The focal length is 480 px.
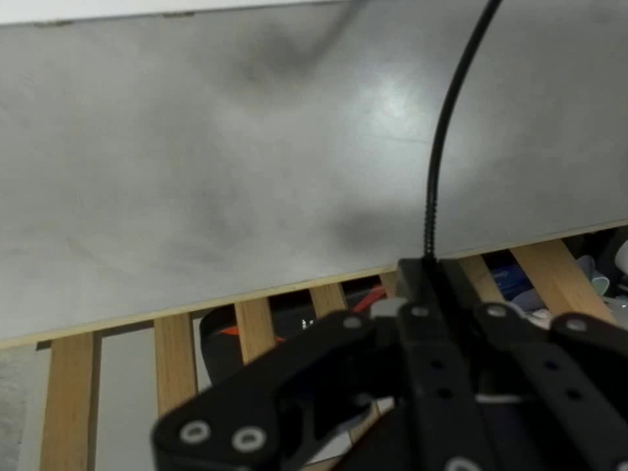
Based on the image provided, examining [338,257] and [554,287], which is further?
[554,287]

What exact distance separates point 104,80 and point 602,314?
35.0cm

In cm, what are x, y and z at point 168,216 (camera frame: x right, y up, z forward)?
(-6.1, 0.8, 20.7)

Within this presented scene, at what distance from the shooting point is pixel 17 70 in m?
0.155

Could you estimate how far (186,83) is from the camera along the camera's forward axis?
16.9 centimetres

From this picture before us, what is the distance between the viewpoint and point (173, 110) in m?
0.175

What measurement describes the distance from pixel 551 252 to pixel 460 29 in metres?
0.250

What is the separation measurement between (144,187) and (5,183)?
4.5cm

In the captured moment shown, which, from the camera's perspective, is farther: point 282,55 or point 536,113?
point 536,113

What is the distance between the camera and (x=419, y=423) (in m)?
0.077

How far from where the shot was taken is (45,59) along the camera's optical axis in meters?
0.154

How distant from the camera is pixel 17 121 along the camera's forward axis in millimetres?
166

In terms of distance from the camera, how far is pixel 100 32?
0.499 feet

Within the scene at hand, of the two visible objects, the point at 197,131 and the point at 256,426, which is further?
the point at 197,131

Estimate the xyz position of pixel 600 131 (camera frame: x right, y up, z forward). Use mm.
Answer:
(145, 53, 234)

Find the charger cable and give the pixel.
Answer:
[443, 123]

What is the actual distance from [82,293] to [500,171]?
0.207 metres

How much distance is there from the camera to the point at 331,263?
0.254 meters
